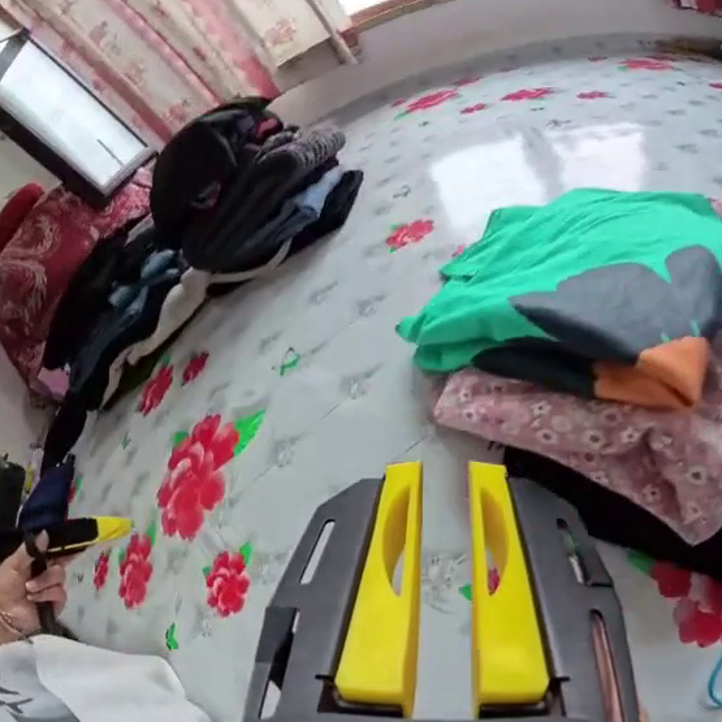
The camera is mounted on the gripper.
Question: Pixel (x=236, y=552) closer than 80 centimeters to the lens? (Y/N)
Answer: Y.

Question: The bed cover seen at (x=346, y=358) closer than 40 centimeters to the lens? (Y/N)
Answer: N.

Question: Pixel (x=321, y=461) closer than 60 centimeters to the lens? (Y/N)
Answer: Y.

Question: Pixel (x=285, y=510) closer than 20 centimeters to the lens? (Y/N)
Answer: N.

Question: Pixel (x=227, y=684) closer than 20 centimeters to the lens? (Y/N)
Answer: N.

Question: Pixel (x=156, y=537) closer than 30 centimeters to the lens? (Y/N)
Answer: N.

